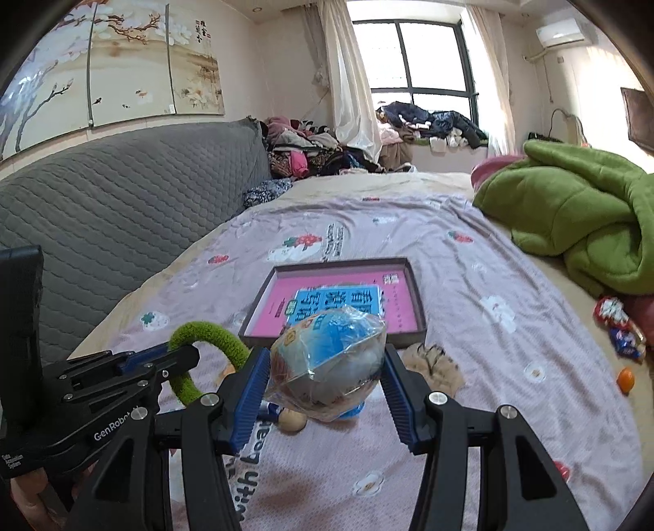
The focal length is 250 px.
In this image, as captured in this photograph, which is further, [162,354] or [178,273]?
[178,273]

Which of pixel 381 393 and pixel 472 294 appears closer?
pixel 381 393

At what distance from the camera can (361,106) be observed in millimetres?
2032

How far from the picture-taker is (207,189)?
108.2 cm

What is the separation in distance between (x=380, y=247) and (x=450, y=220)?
0.274 meters

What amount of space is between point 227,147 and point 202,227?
605mm

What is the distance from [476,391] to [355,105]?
103.33 inches

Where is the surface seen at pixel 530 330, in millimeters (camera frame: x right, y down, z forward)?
(343, 75, 310)

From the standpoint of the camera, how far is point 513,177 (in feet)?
1.833

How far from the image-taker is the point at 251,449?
0.244 m

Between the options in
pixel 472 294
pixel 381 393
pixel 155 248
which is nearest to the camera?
pixel 381 393

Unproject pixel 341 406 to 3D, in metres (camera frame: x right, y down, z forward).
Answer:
(0.007, 0.053, 0.102)

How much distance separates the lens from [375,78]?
2.460 meters

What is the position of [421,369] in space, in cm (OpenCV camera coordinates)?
(11.2, 9.6, 26.4)

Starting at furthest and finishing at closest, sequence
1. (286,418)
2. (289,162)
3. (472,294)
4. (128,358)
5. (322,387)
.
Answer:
1. (289,162)
2. (472,294)
3. (286,418)
4. (128,358)
5. (322,387)

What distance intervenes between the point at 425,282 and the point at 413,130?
8.818 feet

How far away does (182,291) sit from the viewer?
58.8 centimetres

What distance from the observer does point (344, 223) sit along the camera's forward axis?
31.12 inches

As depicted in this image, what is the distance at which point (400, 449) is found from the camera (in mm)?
220

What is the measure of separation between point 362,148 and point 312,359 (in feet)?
8.059

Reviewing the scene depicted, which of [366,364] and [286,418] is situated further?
[286,418]

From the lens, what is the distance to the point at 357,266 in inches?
21.58
